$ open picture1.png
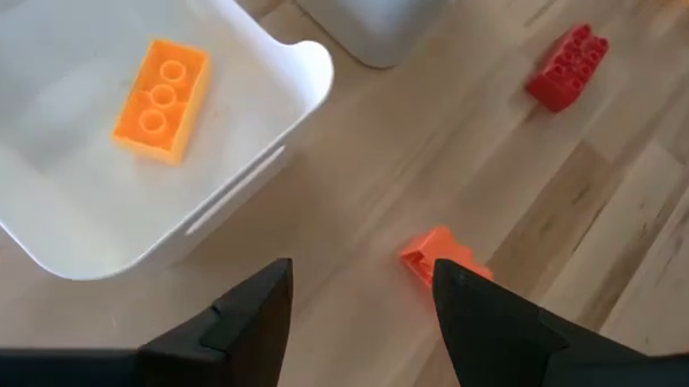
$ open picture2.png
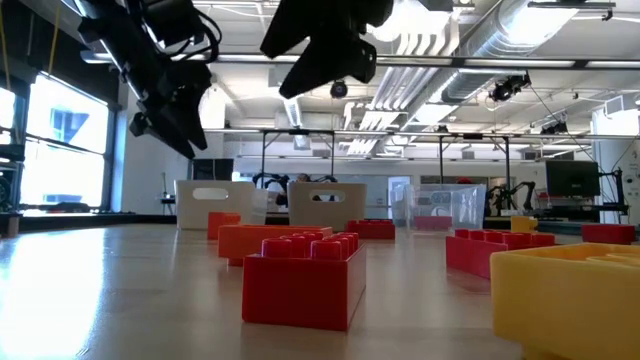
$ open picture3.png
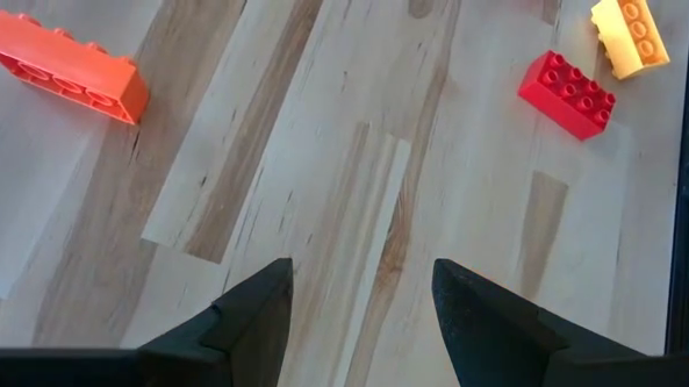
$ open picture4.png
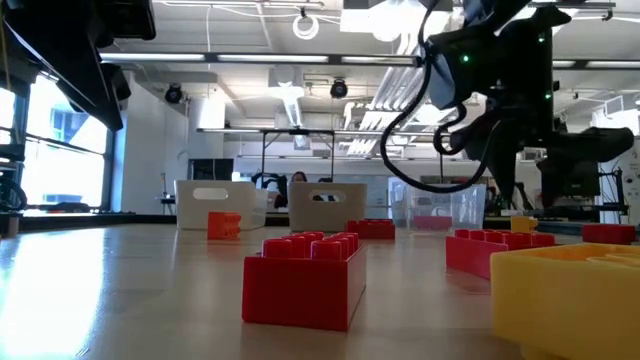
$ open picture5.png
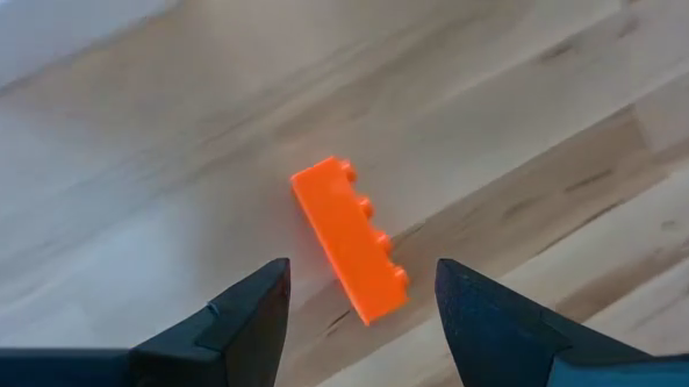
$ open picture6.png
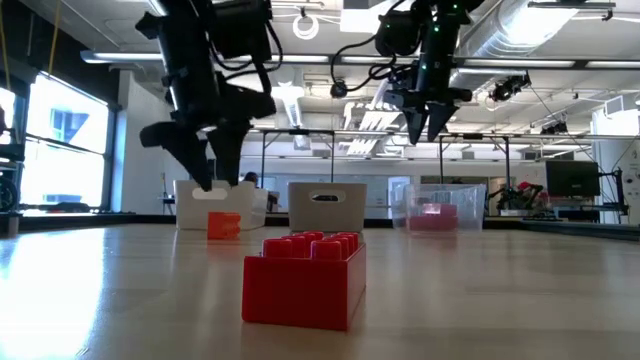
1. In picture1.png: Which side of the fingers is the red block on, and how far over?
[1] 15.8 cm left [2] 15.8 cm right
2
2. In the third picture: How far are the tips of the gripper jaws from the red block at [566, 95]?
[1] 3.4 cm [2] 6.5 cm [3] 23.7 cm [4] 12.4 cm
3
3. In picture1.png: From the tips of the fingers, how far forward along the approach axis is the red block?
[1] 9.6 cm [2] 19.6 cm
2
